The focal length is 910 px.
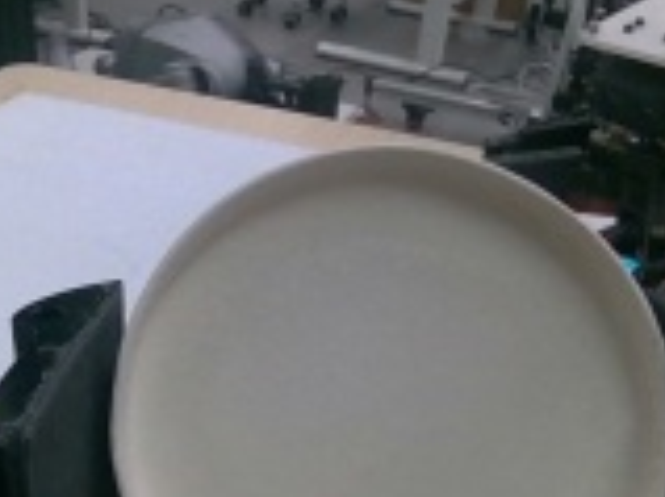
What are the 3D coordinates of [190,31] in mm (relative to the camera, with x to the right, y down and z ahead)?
(-329, -494, 2133)

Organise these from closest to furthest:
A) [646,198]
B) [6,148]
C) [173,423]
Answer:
[173,423] → [646,198] → [6,148]

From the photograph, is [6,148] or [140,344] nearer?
[140,344]

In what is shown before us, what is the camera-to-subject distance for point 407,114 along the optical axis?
2475 mm

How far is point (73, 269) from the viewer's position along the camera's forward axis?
1.586 ft

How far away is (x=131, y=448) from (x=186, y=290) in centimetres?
1.8

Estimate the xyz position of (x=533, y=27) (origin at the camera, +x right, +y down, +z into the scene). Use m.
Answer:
(0.705, -0.775, 3.334)

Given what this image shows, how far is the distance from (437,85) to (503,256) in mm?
2703

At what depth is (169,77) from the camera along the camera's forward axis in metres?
2.05

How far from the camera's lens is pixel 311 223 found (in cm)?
9.9

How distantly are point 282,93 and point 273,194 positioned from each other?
2.06m

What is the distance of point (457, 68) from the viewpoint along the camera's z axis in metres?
2.91

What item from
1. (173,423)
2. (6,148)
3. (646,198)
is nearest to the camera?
(173,423)

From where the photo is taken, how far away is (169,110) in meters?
0.75

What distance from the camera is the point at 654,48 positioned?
0.40 meters

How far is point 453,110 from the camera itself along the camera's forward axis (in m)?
2.47

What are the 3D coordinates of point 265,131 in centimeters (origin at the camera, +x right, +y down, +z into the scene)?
(-5.3, -9.1, 72.7)

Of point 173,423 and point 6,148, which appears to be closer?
point 173,423

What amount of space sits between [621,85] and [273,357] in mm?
354

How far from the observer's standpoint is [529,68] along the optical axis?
9.713 feet

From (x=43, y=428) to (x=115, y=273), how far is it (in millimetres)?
417

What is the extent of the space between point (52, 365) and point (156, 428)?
0.043 ft
